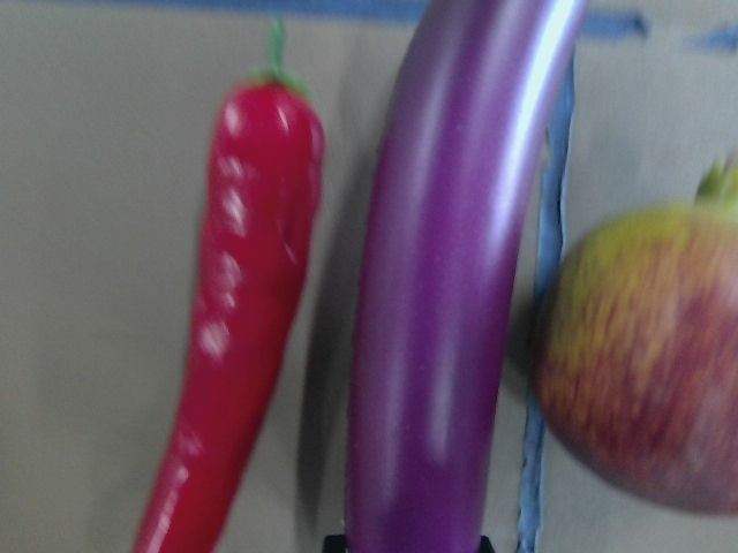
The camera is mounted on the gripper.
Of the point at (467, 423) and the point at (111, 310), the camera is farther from the point at (111, 310).
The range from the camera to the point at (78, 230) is 182mm.
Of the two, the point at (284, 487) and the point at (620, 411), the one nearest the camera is the point at (620, 411).
